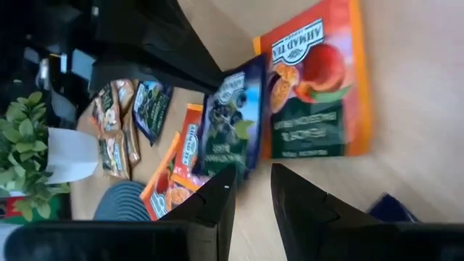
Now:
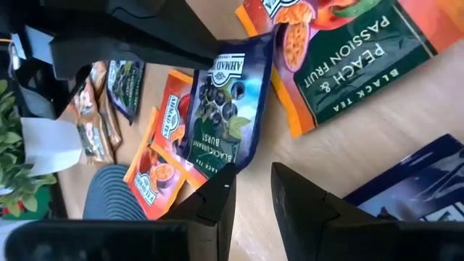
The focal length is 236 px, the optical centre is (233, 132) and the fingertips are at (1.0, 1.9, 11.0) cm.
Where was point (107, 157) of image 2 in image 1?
[123, 173]
